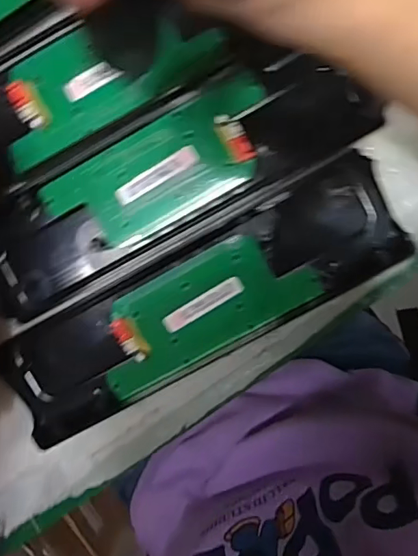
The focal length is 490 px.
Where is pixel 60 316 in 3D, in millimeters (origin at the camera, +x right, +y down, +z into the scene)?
(-92, 24, 305)

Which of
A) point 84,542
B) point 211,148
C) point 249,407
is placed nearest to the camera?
point 211,148

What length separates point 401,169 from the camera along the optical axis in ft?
0.92

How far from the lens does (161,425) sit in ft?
1.03

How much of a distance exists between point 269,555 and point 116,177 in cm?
22.9

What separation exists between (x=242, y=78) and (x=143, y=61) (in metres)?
0.06

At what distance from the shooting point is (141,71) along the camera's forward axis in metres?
0.28

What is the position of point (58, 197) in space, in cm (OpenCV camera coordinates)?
(-8.8, -4.7, 28.5)

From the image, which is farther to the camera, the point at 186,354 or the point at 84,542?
the point at 84,542

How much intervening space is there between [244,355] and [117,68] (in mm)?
183

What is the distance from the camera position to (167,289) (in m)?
0.29

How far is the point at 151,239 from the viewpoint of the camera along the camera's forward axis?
0.29 meters

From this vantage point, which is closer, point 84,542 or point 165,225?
point 165,225

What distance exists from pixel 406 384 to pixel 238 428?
148 mm

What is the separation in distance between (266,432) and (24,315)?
18.5 centimetres

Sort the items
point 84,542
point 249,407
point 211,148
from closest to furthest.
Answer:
point 211,148 → point 249,407 → point 84,542

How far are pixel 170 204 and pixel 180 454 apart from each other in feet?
0.82

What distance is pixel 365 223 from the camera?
279 mm

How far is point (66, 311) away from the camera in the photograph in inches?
11.98

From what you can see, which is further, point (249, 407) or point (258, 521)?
point (249, 407)

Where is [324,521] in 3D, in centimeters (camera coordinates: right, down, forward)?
(6.3, 13.3, 26.5)

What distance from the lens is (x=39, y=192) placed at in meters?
0.28

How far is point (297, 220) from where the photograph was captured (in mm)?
285
